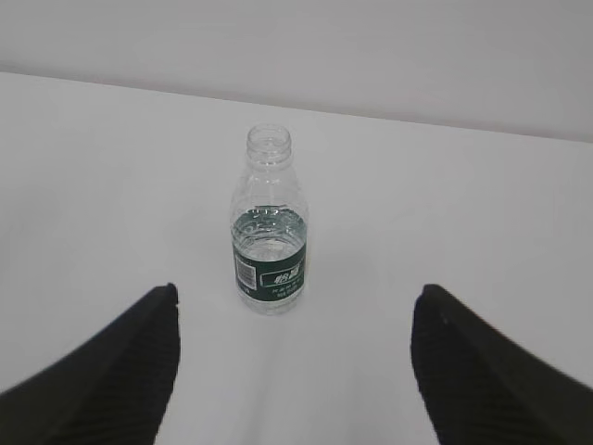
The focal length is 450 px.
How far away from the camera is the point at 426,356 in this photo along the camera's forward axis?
0.341ft

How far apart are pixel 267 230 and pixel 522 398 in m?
0.266

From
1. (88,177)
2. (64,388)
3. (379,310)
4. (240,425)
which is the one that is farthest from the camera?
(88,177)

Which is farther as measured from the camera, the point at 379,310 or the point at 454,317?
the point at 379,310

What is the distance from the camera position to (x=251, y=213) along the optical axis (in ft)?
1.065

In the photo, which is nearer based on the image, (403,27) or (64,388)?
(64,388)

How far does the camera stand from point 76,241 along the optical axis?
1.470ft

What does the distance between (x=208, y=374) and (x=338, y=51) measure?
413mm

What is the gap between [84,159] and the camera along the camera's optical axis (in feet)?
1.751

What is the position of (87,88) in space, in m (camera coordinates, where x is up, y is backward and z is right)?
(0.163, -0.640, -0.295)

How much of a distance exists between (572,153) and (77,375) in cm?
63.1

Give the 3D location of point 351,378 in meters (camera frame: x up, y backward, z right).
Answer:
(-0.136, -0.358, 0.042)

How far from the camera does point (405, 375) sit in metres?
0.362

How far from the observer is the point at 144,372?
0.089 meters

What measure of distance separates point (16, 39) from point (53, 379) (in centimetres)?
73.4

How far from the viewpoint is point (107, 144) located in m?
0.556

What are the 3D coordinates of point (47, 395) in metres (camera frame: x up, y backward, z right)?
(-0.028, -0.068, -0.037)

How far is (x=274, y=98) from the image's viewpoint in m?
0.645

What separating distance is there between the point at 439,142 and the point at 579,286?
23.4cm

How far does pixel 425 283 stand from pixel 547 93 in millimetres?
319

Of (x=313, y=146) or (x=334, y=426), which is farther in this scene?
(x=313, y=146)

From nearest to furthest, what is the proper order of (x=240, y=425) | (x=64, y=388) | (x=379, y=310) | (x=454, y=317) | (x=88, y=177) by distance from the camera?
(x=64, y=388), (x=454, y=317), (x=240, y=425), (x=379, y=310), (x=88, y=177)

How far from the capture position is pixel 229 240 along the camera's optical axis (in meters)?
0.455
